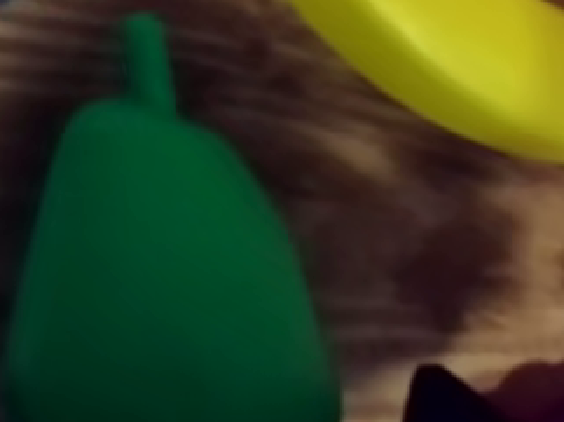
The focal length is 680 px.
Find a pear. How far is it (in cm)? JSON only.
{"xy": [173, 407], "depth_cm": 10.7}
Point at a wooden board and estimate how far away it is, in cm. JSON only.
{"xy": [500, 265], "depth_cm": 15.8}
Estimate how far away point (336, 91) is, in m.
0.139
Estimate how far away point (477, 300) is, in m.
0.161
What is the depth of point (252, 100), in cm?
13.7
